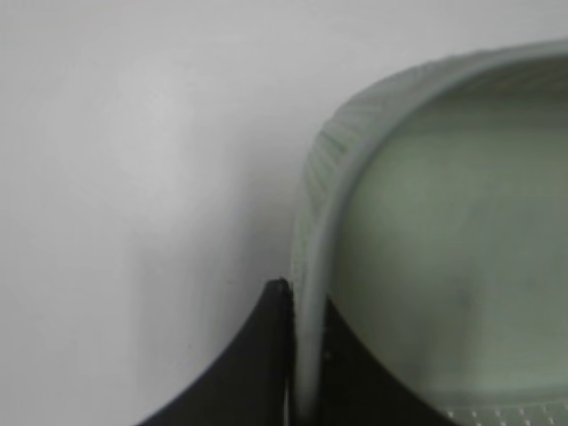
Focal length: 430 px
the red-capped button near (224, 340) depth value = no red-capped button in this image
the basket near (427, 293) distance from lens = 173 mm
